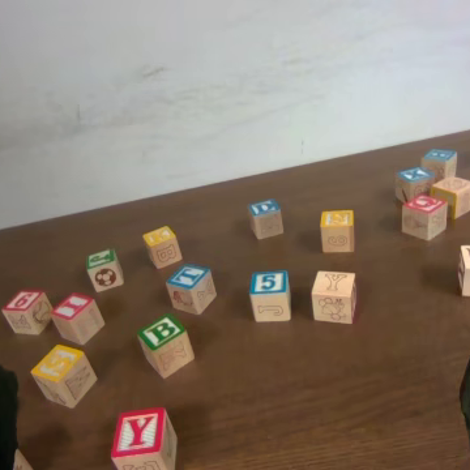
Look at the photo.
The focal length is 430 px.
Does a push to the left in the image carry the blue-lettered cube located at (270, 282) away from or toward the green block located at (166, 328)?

Toward.

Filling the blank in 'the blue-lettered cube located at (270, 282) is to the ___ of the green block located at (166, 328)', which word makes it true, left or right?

Right.

